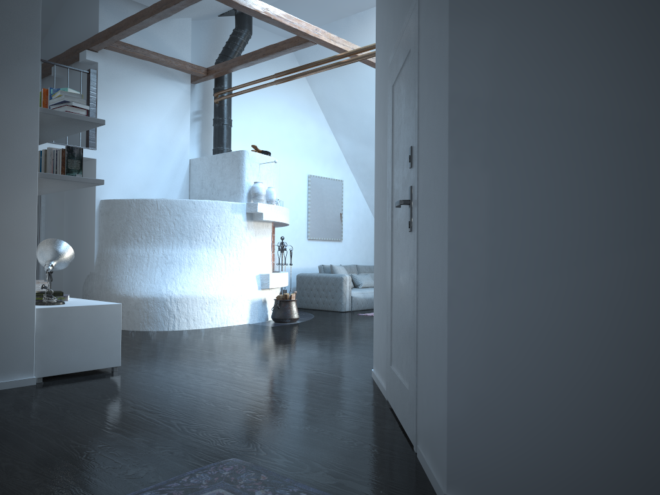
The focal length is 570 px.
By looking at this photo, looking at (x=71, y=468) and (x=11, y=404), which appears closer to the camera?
(x=71, y=468)

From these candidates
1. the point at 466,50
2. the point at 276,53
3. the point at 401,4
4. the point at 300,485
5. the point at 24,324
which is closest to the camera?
the point at 466,50

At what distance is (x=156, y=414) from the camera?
123 inches

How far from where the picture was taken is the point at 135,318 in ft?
21.9

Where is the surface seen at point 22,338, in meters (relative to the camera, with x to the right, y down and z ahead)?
(-2.02, 0.60, 3.76)

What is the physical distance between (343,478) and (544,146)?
1.43m

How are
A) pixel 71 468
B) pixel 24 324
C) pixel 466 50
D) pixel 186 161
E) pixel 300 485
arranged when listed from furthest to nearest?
pixel 186 161 > pixel 24 324 > pixel 71 468 > pixel 300 485 > pixel 466 50

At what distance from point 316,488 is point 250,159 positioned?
6038 mm

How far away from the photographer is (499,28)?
188cm

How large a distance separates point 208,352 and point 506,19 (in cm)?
409

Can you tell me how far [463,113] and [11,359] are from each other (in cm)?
329

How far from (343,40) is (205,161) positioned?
2.56 meters

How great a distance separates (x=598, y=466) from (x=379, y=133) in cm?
277

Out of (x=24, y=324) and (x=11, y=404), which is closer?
(x=11, y=404)

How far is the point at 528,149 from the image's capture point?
181 centimetres

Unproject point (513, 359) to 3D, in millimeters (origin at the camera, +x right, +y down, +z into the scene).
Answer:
(585, 357, 1823)

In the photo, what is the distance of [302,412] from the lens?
317cm

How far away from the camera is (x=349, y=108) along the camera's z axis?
10.4 metres

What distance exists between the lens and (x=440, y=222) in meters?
2.10

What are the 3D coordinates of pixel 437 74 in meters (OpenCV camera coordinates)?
(0.41, -0.66, 2.17)

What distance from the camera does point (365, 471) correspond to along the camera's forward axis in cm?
230

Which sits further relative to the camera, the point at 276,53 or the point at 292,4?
the point at 292,4

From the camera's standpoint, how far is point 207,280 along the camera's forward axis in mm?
7063
